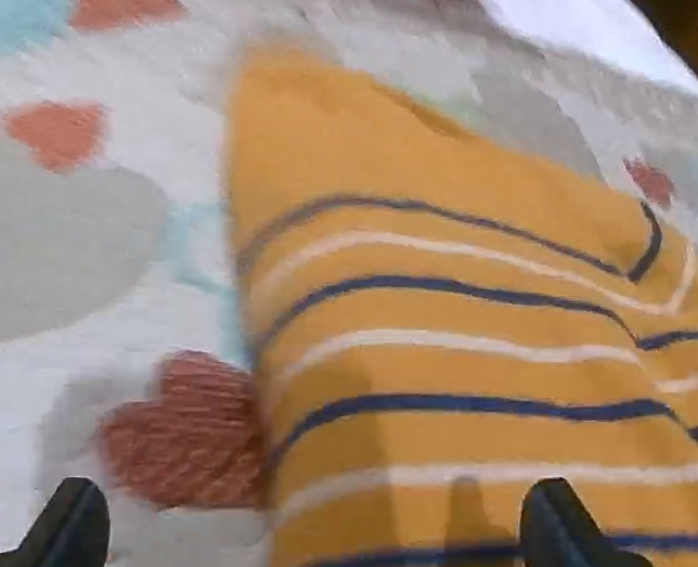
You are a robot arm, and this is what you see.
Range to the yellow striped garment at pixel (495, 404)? 171 mm.
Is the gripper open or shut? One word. Open
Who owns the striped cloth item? The photo can't show who owns it.
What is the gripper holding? Nothing that can be seen
